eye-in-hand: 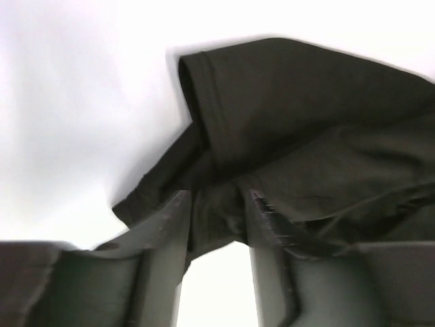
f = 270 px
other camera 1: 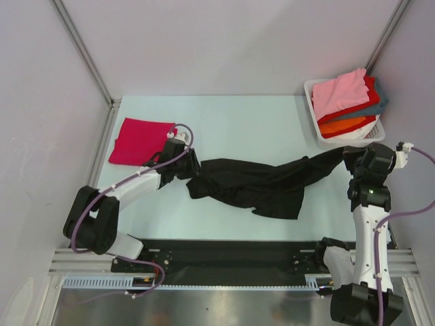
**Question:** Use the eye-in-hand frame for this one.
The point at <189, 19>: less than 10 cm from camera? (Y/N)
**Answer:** N

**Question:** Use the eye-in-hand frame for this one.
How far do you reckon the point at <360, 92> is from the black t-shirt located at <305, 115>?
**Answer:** 7 cm

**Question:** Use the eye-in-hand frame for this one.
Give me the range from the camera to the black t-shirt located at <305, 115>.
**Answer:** 23 cm

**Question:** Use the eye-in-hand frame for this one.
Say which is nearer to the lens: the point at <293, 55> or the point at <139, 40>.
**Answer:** The point at <139, 40>

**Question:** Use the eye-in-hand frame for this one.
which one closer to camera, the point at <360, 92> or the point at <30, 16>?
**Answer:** The point at <30, 16>

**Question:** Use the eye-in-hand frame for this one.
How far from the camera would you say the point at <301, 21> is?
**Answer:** 22 cm

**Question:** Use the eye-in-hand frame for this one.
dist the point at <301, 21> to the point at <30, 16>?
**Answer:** 19 cm

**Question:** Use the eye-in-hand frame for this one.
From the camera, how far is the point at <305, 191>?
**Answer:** 22 cm

